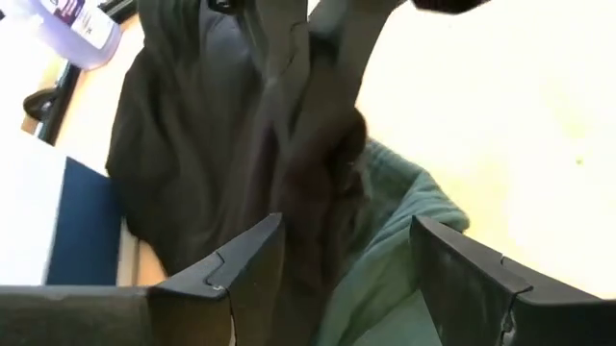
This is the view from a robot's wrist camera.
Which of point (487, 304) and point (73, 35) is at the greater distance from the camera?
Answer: Point (73, 35) is deeper.
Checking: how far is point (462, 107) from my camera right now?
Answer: Close to 227 millimetres.
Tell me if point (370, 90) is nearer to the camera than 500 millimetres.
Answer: Yes.
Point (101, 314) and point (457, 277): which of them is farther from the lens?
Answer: Point (457, 277) is the more distant one.
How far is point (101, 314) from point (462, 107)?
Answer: Roughly 243 millimetres.
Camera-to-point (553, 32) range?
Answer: Estimated at 220 millimetres.
